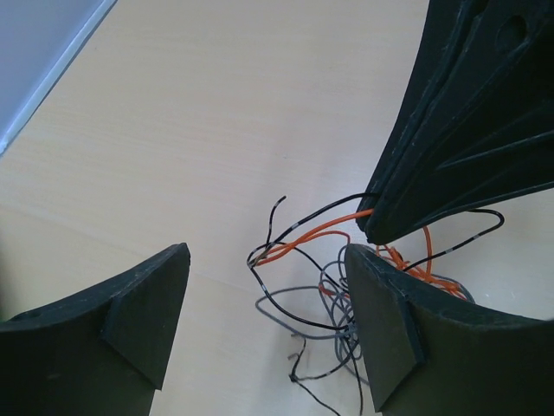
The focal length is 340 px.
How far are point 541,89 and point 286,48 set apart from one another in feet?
1.178

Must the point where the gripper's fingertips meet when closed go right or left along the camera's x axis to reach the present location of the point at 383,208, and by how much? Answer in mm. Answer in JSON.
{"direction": "right", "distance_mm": 44}

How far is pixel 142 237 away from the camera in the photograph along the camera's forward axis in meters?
0.339

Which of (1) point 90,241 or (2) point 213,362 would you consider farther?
(1) point 90,241

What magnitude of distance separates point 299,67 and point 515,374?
394 mm

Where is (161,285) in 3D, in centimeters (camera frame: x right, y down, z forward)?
(-4.1, 2.5, 11.7)

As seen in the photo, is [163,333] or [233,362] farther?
[233,362]

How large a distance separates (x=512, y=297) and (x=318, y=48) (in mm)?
325

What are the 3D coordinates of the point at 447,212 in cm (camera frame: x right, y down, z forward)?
(6.4, 0.0, 12.7)

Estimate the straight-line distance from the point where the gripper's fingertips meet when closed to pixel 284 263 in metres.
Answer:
0.151

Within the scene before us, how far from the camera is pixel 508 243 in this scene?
0.266 meters

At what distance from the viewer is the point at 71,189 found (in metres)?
0.387

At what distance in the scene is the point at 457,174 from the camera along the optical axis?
0.386 ft

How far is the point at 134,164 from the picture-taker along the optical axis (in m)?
0.383

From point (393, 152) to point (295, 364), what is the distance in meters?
0.199

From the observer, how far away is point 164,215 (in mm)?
345

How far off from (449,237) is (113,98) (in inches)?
16.81

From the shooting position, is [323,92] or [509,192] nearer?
[509,192]

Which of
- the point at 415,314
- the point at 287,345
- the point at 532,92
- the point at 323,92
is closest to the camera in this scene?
the point at 415,314

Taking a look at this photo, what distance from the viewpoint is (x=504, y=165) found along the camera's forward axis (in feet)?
0.387

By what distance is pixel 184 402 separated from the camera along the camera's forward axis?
10.48 inches

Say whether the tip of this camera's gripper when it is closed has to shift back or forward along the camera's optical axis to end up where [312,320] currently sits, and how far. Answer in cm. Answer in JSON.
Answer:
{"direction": "forward", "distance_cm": 12.3}

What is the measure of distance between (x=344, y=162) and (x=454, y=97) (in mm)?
228

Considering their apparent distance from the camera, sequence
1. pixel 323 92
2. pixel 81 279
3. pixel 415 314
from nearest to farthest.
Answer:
pixel 415 314
pixel 81 279
pixel 323 92

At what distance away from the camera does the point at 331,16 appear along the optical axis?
418 millimetres

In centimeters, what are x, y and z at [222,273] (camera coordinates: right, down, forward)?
(-5.1, 5.4, 30.6)

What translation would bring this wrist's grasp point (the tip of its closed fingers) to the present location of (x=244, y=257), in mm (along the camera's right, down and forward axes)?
(-26, 24, 158)
